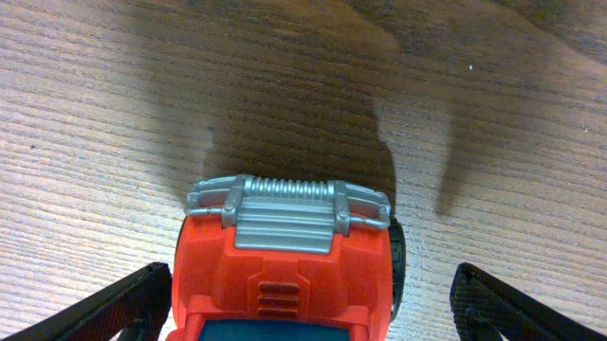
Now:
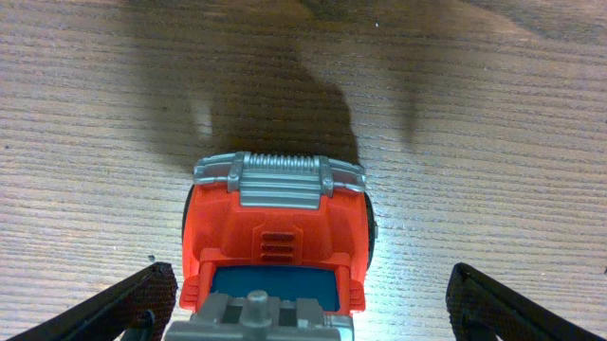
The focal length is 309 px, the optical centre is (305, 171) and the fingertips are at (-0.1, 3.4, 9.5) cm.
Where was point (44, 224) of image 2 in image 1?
[60, 230]
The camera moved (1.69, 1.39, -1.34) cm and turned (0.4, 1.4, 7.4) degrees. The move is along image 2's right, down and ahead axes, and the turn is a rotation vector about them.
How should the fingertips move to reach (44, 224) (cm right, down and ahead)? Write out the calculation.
Match in image 1: (60, 230)
Lens distortion: small
Without the rotation = (60, 230) rotated by (-0.4, -1.4, -7.4) degrees = (57, 266)
Disparity in y = 266 - 224 = 42 px
Pixels from centre = 266 - 171 = 95 px
Depth = (focal length * move down - pixels from centre * move ahead) / disparity = (309 * 1.39 - 95 * (-1.34)) / 42 = (429.51 - (-127.3)) / 42 = 556.81 / 42 = 13.3 cm
Right of the camera ≈ -11.4 cm
Down from the camera ≈ 2.3 cm
Offset = (right, down, depth) - fingertips = (-11.4, 2.3, 13.3) - (-0.1, 3.4, 9.5) = (-11.3, -1.1, 3.8) cm
Between the fingers? no
